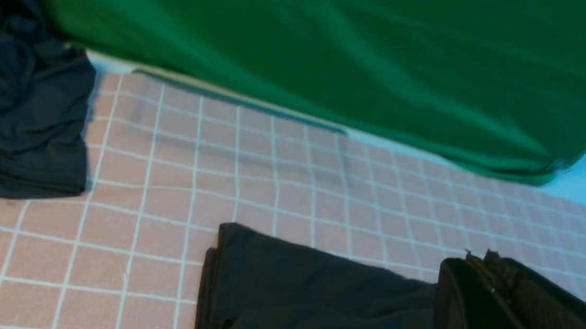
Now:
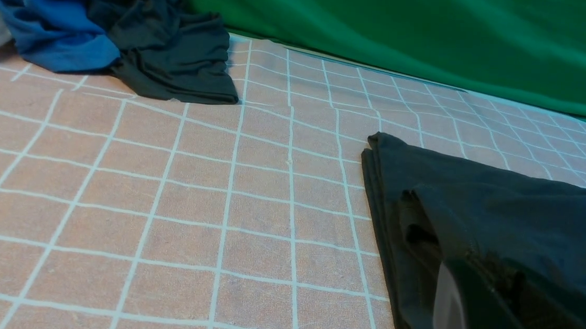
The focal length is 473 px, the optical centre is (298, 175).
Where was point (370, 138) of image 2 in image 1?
[221, 227]
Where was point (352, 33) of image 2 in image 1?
[236, 69]
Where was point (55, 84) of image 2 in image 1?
out of view
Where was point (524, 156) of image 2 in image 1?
[371, 228]
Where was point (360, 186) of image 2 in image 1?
[193, 301]
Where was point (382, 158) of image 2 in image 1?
[222, 264]
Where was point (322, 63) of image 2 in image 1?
[201, 102]
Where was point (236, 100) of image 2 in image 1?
[83, 189]
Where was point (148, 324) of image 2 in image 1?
out of view
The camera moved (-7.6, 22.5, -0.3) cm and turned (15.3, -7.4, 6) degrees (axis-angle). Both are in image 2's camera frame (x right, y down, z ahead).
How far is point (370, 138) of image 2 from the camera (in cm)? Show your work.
Same point in image 1: (221, 227)
Lens distortion: small
Without the rotation = (221, 227) rotated by (-15.3, 7.4, -6) degrees = (293, 366)
Shift in y = 366 − 138 = 228 px
Pixels from centre = 366 − 175 = 191 px
Depth = (focal length × move down − pixels from centre × move ahead) / shift = (473 × 22.5 − 191 × (-0.3)) / 228 = (10642.5 − (-57.3)) / 228 = 10699.8 / 228 = 46.9 cm
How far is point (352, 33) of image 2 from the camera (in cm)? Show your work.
Same point in image 1: (236, 69)
Lens distortion: small
Without the rotation = (236, 69) rotated by (-15.3, 7.4, -6) degrees = (295, 201)
Shift in y = 201 − 33 = 168 px
Pixels from centre = 201 − 175 = 26 px
Depth = (focal length × move down − pixels from centre × move ahead) / shift = (473 × 22.5 − 26 × (-0.3)) / 168 = (10642.5 − (-7.8)) / 168 = 10650.3 / 168 = 63.4 cm
